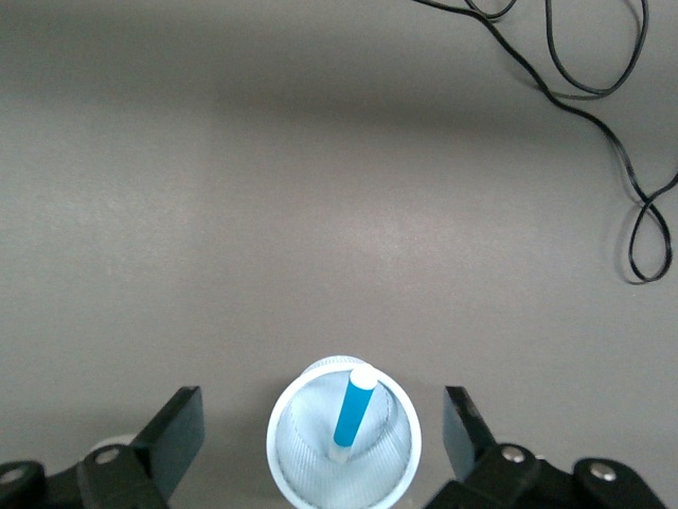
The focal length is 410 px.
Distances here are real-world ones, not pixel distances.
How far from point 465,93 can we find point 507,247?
149 millimetres

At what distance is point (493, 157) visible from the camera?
1.221 feet

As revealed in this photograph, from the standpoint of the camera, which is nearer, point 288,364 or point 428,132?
point 288,364

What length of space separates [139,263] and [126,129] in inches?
4.74

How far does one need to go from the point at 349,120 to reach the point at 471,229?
0.147 metres

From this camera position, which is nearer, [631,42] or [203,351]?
[203,351]

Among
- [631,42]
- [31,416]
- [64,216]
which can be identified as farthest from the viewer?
[631,42]

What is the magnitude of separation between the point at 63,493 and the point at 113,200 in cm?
29.6

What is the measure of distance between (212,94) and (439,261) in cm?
25.1

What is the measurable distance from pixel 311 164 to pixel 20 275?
257 millimetres

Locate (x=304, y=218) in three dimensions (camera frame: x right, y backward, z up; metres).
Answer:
(-0.032, -0.353, 0.032)

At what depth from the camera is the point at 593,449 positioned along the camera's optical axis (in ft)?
1.095

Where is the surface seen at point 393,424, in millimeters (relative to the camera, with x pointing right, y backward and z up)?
(38, -298, -123)

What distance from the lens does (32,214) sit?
1.120 feet

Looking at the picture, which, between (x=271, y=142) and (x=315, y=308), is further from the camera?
(x=271, y=142)

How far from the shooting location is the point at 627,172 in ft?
1.236

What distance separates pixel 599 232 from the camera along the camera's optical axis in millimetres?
366

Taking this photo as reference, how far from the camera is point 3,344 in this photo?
0.323 m

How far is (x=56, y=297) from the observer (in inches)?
13.05

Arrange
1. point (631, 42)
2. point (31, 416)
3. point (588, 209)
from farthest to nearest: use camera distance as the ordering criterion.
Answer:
point (631, 42) > point (588, 209) > point (31, 416)

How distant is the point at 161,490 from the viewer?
11.8 cm

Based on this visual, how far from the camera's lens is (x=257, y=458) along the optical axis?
1.047 ft

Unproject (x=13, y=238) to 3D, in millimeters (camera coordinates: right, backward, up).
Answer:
(-273, -337, 15)
